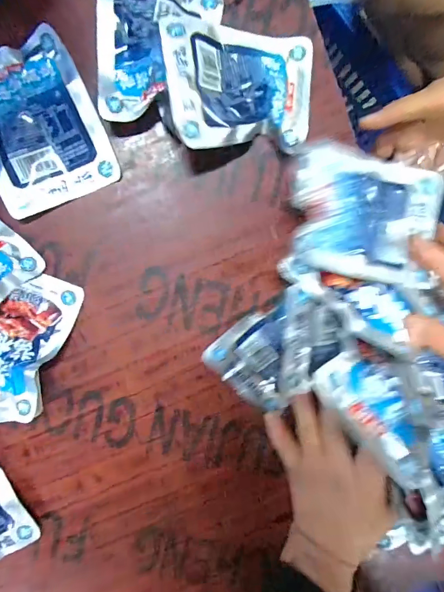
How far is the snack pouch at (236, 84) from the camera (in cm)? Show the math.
Opposite edges: (166, 83), (311, 83)
Actual size ≈ 11.4 cm
Size in pixels = 311 - 166 = 145 px
Focal length ≈ 380 px
Distance = focal length · actual size / size in pixels = 380 · 11.4 / 145 = 29.9 cm
